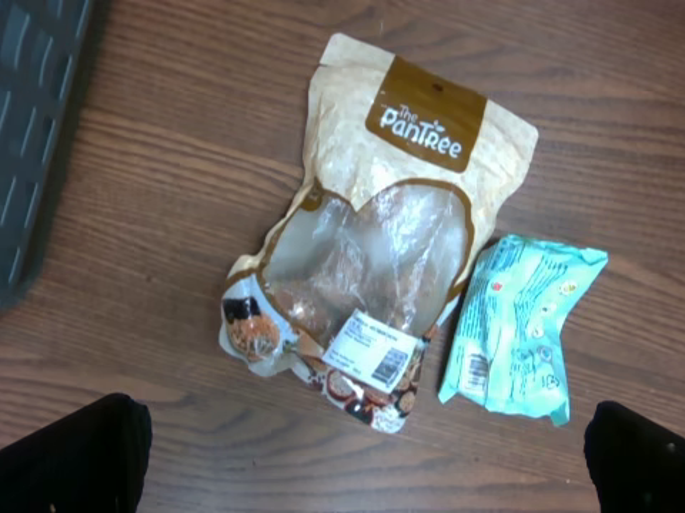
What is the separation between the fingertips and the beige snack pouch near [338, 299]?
17.9 cm
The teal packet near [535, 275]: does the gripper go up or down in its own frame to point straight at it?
Down
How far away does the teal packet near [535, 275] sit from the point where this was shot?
28.5 cm
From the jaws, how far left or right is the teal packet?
Right: 10.6 cm
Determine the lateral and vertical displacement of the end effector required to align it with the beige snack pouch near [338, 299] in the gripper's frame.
Left: 1.4 cm, then down: 7.1 cm
